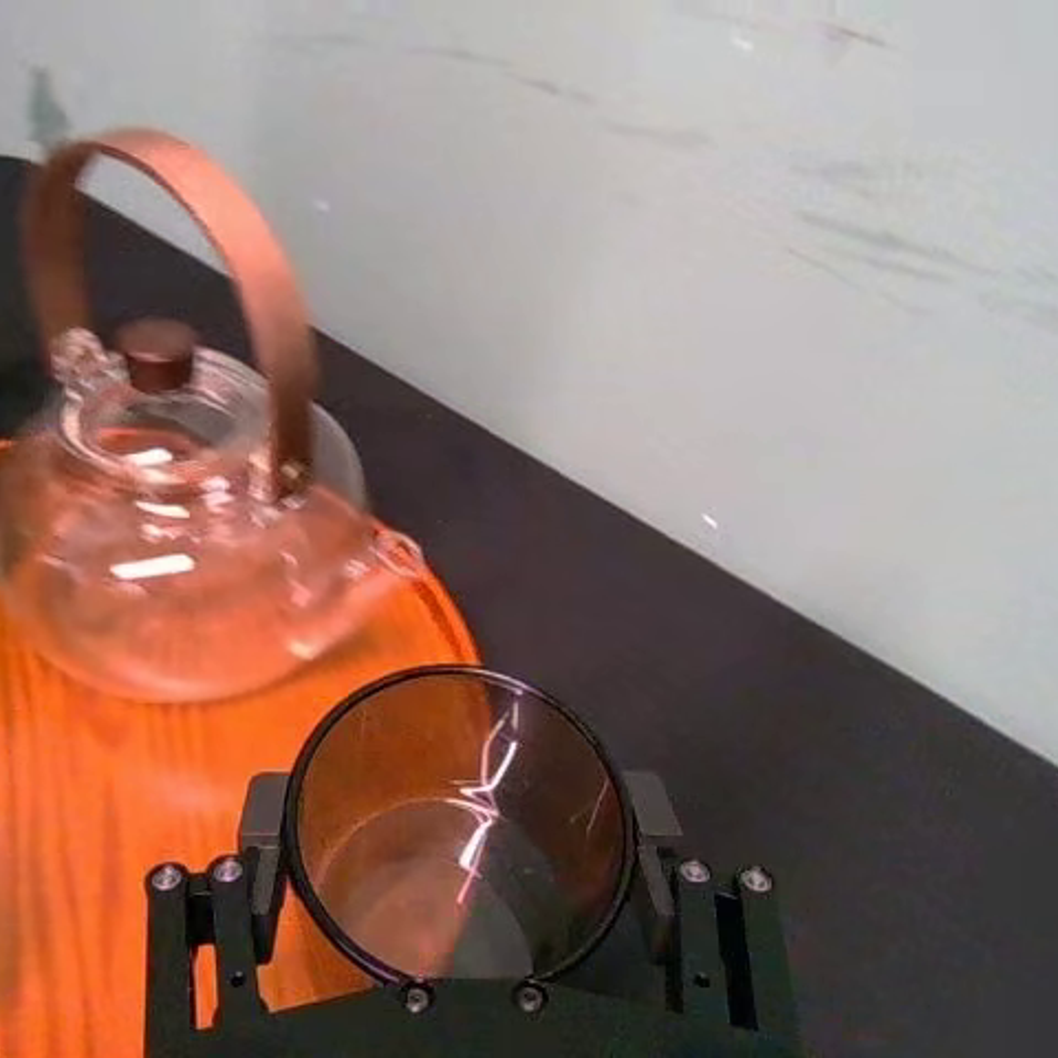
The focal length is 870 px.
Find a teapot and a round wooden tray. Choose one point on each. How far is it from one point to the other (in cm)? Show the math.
Teapot: at (186, 545), depth ≈ 28.7 cm
Round wooden tray: at (25, 794), depth ≈ 29.6 cm
Gap in the image plane ≈ 10.3 cm
Depth gap = 29.6 - 28.7 = 0.9 cm
Total distance = sqrt(gap in the image plane^2 + depth gap^2) = sqrt(10.3^2 + 0.9^2) = 10.3 cm
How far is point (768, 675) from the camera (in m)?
0.37
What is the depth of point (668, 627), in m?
0.39
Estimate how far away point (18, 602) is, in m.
0.32
